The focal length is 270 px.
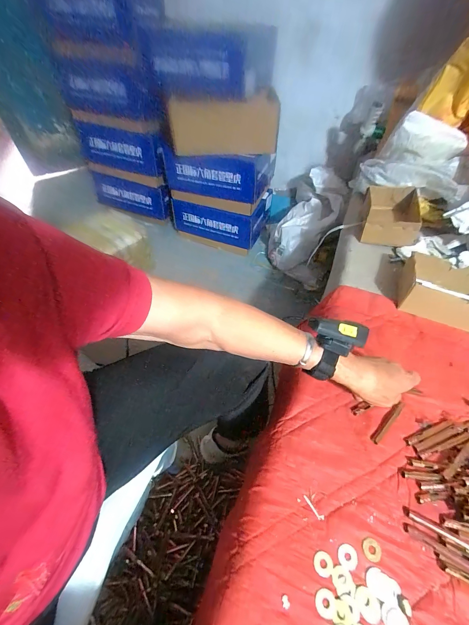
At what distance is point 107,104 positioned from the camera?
1.120 m

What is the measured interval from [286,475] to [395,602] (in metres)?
0.158

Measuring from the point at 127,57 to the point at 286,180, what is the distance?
816 mm

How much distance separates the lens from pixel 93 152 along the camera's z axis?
1223 mm

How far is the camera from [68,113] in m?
1.373

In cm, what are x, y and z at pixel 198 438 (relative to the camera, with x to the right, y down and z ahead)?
(-10.3, 35.9, 76.0)

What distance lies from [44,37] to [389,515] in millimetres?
1770

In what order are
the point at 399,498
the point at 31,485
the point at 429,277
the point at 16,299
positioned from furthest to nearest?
the point at 429,277
the point at 399,498
the point at 31,485
the point at 16,299

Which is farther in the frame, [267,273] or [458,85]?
[267,273]

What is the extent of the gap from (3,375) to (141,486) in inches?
14.66

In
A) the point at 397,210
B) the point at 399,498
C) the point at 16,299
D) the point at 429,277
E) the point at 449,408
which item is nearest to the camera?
the point at 16,299

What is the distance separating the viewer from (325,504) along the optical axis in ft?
1.125

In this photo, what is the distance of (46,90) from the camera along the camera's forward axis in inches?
49.58

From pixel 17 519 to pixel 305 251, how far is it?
3.573 ft

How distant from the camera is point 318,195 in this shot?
3.617 ft

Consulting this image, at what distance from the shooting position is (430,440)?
1.274ft

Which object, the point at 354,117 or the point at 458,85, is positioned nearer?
the point at 458,85

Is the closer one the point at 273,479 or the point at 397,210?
the point at 273,479

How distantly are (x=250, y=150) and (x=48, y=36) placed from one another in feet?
2.938

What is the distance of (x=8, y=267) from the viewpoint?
0.173 meters

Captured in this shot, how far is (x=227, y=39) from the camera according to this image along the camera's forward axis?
32.44 inches

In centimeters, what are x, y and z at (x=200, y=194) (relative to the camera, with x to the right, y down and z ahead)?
(-14.2, -49.8, 111.9)

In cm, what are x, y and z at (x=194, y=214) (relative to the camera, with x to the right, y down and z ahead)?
(-18.4, -44.7, 121.4)
